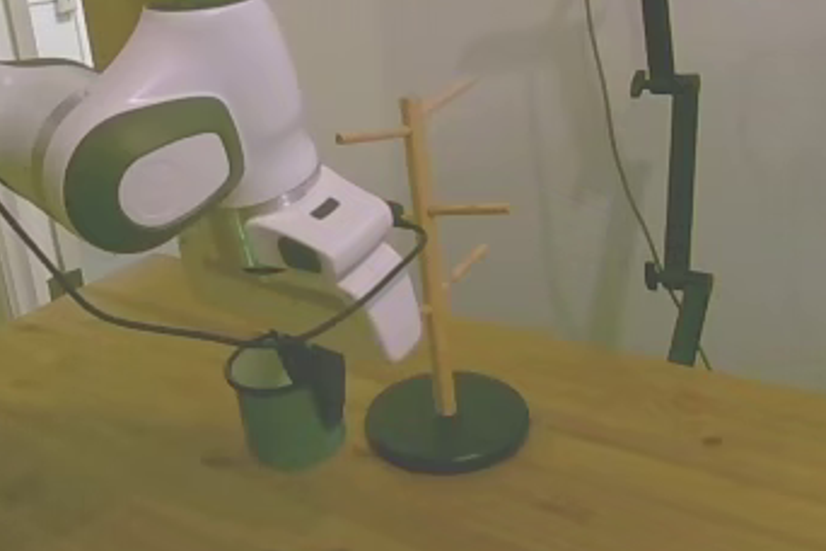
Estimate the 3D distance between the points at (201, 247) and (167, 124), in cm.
18.5
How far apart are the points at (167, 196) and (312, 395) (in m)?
0.24
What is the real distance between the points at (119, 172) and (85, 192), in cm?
2.2
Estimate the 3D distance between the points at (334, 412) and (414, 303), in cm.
14.3
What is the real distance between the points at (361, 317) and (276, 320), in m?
0.09
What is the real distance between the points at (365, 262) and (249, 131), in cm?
11.0
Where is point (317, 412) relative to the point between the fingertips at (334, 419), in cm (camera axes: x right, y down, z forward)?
-1.3, -0.9, -1.1
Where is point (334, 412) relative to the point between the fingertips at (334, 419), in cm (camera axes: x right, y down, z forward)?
-0.1, -1.1, -1.8
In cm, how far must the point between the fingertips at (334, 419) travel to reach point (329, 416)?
2.2
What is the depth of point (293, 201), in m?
0.60
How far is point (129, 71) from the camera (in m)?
0.54
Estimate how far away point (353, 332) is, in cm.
61.4
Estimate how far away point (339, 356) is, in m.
0.69
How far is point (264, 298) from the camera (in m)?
0.67
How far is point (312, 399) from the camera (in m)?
0.70
